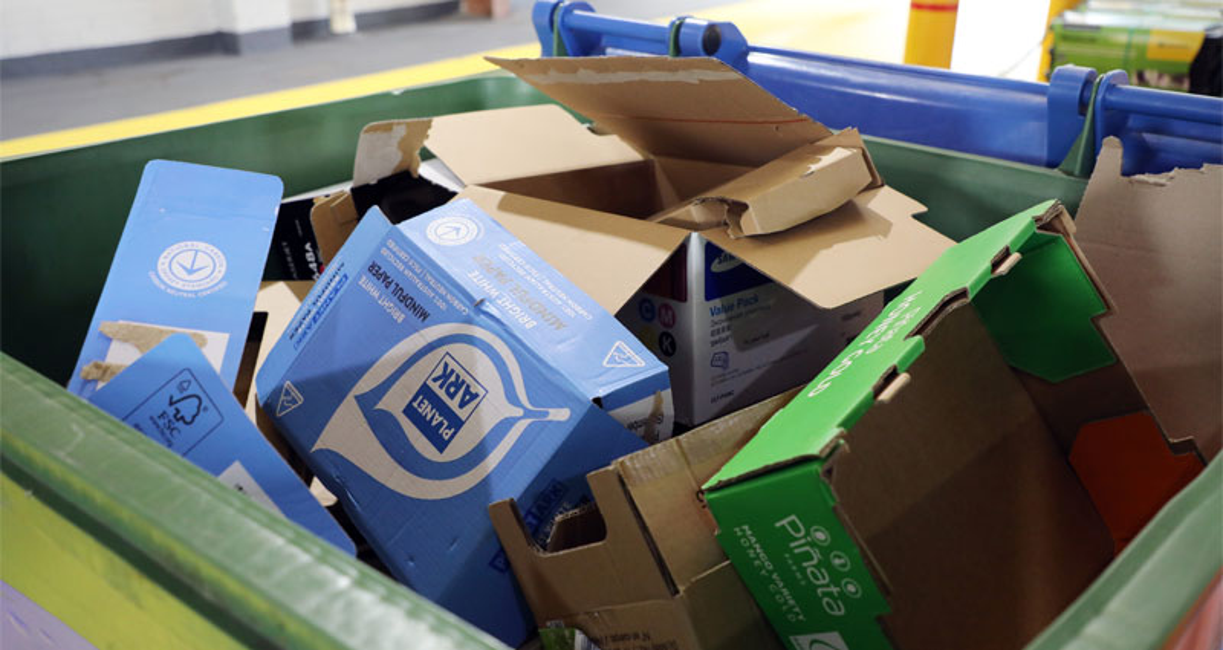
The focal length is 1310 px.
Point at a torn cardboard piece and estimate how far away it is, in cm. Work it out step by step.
Position in the image: (184, 268)
Edges: (86, 396), (248, 173)
Apparent span = √((248 - 86)² + (396 - 173)²) = 276 px
Real span ≈ 22.0 cm
Distance = focal length · real span / apparent span = 1310 · 22.0 / 276 = 104.4 cm
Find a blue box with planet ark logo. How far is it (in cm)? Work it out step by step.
Position in the image: (456, 399)
Edges: (364, 216), (532, 626)
Apparent span = √((532 - 364)² + (626 - 216)²) = 443 px
Real span ≈ 31.0 cm
Distance = focal length · real span / apparent span = 1310 · 31.0 / 443 = 91.7 cm
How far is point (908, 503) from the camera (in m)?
0.917
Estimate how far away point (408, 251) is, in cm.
94.5
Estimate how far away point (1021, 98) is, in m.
1.141
